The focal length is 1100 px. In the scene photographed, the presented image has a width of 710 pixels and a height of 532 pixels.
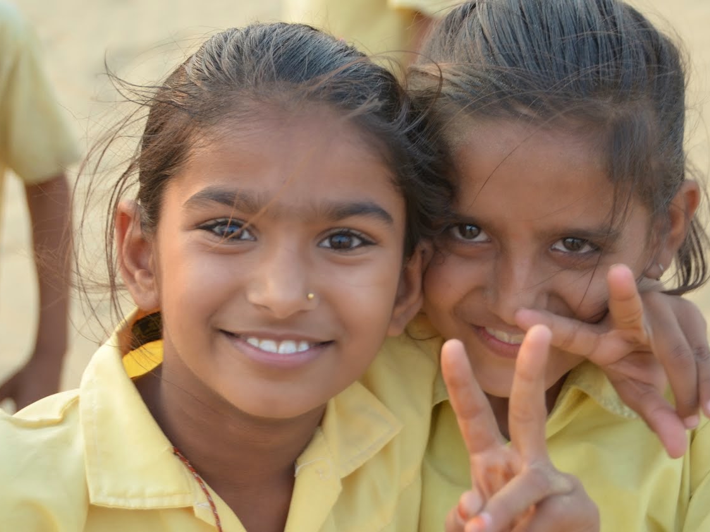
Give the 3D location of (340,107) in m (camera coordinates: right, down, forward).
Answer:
(-0.02, -0.23, 1.61)

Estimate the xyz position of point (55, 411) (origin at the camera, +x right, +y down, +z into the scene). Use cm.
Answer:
(-45, 22, 165)

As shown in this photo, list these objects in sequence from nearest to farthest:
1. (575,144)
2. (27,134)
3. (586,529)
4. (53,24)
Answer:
(586,529), (575,144), (27,134), (53,24)

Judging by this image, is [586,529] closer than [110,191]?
Yes

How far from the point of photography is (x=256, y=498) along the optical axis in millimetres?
1771

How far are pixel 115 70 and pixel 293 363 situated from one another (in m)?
5.33

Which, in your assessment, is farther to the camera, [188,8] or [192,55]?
[188,8]

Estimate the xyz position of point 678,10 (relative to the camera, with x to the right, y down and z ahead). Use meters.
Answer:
(2.08, -1.64, 6.99)

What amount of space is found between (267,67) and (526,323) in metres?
0.55

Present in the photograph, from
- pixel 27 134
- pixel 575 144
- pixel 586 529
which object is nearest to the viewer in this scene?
pixel 586 529

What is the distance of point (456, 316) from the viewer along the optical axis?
1.82m

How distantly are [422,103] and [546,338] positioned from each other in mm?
579

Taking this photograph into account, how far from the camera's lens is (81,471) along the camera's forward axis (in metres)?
1.59

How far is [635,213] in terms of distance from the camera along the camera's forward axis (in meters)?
1.76

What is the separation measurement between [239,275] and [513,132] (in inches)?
19.1

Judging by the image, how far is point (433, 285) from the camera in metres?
1.81

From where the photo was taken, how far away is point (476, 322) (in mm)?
1800

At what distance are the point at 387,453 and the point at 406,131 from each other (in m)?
0.54

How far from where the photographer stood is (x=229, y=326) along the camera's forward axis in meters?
1.57

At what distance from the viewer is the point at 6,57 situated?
2521 mm

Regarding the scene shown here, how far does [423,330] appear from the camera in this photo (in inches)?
76.7

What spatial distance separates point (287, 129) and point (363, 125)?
12 centimetres

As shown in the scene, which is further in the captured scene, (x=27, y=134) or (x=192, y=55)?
(x=27, y=134)
